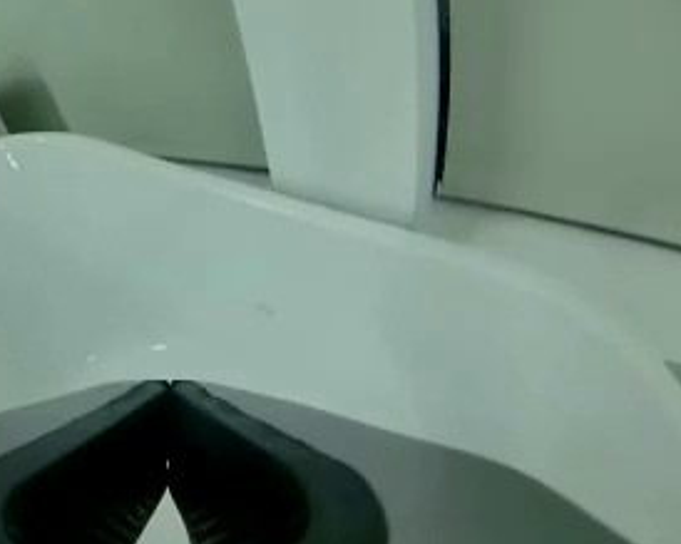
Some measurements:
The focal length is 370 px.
### I need to know which is nearer the camera, pixel column 287, row 40 or the tub at column 319, row 294.
Pixel column 287, row 40, I think.

### I need to know which is nearer the camera, pixel column 110, row 209 or pixel column 436, row 296.
Pixel column 436, row 296, I think.

### I need to know which is nearer the camera, pixel column 485, row 157 or pixel column 413, row 75.
Pixel column 413, row 75, I think.

### Not the pixel distance, the real one: how far is the tub at column 319, row 294 from pixel column 436, row 296 (mm)?
I'd say 167 mm.

